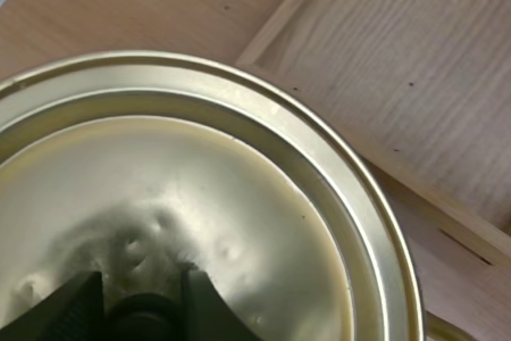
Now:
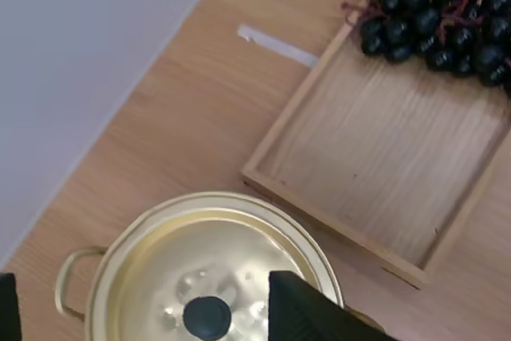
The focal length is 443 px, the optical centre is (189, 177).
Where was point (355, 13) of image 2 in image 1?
out of view
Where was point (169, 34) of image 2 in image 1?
out of view
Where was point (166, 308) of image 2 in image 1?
hidden
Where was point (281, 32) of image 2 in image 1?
out of view
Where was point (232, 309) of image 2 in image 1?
hidden
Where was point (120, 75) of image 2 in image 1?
out of view
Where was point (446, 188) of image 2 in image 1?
out of view
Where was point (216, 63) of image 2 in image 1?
out of view
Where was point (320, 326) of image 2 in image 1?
on the gripper
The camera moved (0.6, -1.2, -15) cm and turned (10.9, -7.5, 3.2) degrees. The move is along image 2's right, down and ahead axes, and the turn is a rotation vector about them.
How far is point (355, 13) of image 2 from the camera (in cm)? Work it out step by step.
Same point in image 1: out of view, so can't triangulate
Depth ≈ 42.9 cm
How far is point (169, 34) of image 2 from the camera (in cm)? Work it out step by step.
Same point in image 1: out of view, so can't triangulate
Depth ≈ 44.4 cm
